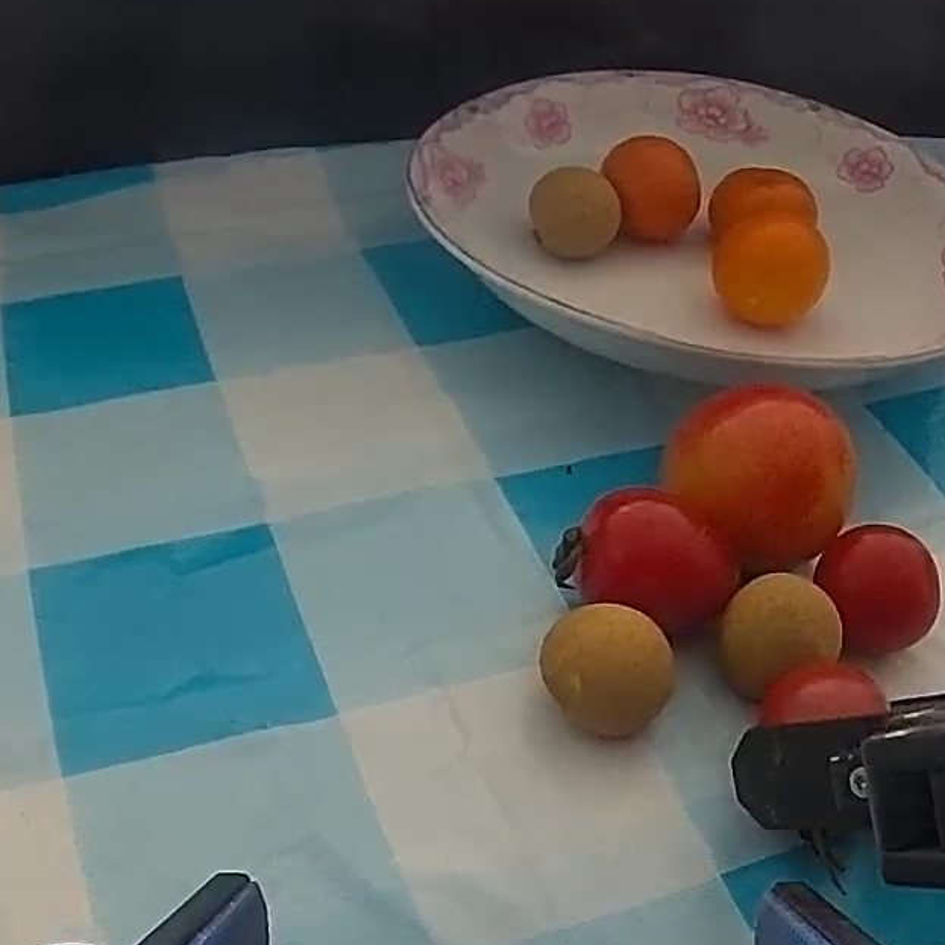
Measure the width of the little yellow-green fruit at pixel (601, 660) from the image. Use centimeters. A rough figure will do. Answer in JSON. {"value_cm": 3}
Planning a pinch grasp: is the big orange-red fruit at pixel (762, 461) narrower than the 2.2 cm finger gap? Answer in JSON. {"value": false}
Any idea how far the little yellow-green fruit at pixel (601, 660) is from the blue-and-white checked cloth at pixel (62, 551) (centimeters)? A rough figure will do. Answer in JSON. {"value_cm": 12}
